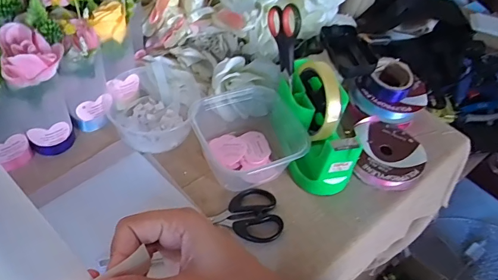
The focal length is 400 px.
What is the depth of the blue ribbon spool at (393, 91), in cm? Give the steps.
Edge pixels: (361, 111), (410, 69)
Real size ≈ 8.7 cm
Apparent size = √((410 - 361)² + (111 - 69)²) = 65 px
Depth = focal length × real size / apparent size = 400 × 8.7 / 65 = 53.5 cm
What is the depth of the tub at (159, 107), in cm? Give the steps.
Edge pixels: (108, 92), (200, 92)
Real size ≈ 11.6 cm
Apparent size = 200 - 108 = 92 px
Depth = focal length × real size / apparent size = 400 × 11.6 / 92 = 50.4 cm
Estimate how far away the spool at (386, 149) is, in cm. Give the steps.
Edge pixels: (357, 161), (427, 161)
Real size ≈ 8.8 cm
Apparent size = 427 - 357 = 70 px
Depth = focal length × real size / apparent size = 400 × 8.8 / 70 = 50.3 cm
